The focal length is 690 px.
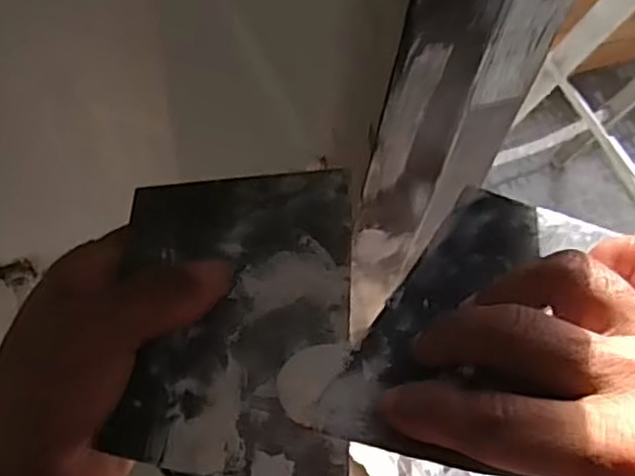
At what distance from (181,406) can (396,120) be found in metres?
0.169

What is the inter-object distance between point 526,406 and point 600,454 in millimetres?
25

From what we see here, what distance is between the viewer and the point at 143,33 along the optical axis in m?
0.853

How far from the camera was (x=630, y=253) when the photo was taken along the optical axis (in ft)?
0.796

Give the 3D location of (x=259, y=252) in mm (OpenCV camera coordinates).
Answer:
(-26, 6, 299)

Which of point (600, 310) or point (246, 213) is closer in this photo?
point (600, 310)

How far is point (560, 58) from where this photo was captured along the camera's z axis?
3.781 ft

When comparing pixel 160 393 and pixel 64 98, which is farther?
pixel 64 98

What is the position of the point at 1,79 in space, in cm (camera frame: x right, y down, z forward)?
(-39.2, -19.7, 83.3)

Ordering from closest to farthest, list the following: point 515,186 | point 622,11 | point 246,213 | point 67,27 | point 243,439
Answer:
point 243,439 → point 246,213 → point 67,27 → point 622,11 → point 515,186

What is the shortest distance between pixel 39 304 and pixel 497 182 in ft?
6.664

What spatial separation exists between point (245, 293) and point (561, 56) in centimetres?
101.4

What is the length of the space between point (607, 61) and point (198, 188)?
2.674 m

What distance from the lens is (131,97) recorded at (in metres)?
0.890

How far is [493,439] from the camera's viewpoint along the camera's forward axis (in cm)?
22.0

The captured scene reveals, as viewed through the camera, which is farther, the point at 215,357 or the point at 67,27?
the point at 67,27

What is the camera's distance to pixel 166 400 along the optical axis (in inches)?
10.55

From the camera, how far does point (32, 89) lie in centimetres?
85.2

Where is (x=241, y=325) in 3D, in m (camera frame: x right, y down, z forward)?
(-0.031, 0.036, 0.282)

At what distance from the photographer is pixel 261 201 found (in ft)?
1.018

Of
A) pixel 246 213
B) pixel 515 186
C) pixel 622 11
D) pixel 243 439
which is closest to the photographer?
pixel 243 439

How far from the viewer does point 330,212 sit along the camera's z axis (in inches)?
12.26

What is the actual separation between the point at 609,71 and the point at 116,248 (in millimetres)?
2687
